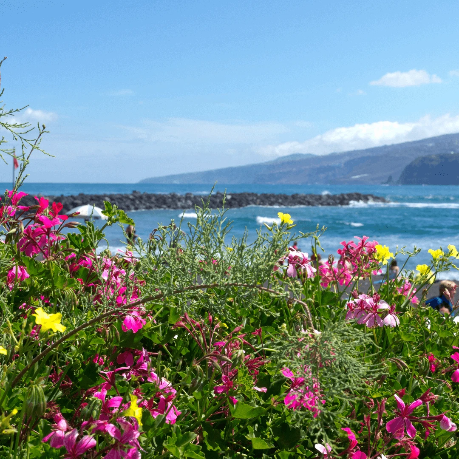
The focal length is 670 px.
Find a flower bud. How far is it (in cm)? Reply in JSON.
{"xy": [35, 401], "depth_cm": 61.2}
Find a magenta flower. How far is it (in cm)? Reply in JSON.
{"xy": [403, 419], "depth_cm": 72.9}
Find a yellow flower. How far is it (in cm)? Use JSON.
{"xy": [49, 321], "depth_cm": 60.8}
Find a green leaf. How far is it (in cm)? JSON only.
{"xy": [246, 411], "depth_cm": 69.5}
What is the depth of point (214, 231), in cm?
70.4
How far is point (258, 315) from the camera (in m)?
0.94
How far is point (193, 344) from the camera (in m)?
0.84
